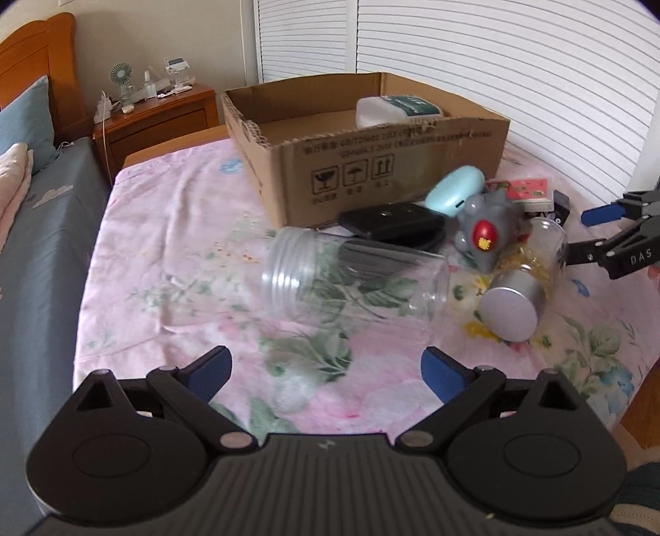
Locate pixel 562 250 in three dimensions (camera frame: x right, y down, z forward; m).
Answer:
(0.168, -0.020, 0.171)

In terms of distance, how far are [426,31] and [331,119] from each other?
407 millimetres

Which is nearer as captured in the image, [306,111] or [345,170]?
[345,170]

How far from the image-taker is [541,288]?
0.14m

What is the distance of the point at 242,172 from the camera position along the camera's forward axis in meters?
0.31

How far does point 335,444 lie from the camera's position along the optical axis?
0.197 feet

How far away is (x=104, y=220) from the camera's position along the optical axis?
263mm

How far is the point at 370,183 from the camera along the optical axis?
230 millimetres

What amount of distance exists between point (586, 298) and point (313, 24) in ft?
3.57

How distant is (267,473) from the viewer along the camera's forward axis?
0.05 m

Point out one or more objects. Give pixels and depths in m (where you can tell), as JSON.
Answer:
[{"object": "grey toy", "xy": [487, 231], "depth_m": 0.179}, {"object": "wooden nightstand", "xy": [157, 116], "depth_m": 0.841}, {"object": "silver lid", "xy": [520, 285], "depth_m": 0.144}, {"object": "blue sheet", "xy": [37, 256]}, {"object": "empty clear jar", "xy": [351, 280]}, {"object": "teal case", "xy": [454, 194], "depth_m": 0.216}]

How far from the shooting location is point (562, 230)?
186 mm

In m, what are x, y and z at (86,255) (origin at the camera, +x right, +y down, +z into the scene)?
(-0.501, -0.046, 0.496)

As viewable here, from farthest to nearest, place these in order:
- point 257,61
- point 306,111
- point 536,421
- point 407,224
point 257,61 > point 306,111 > point 407,224 > point 536,421

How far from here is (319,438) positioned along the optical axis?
0.06 metres

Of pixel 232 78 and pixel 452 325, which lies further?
pixel 232 78

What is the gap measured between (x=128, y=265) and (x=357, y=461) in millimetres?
239

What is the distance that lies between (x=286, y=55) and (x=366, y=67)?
1.729ft
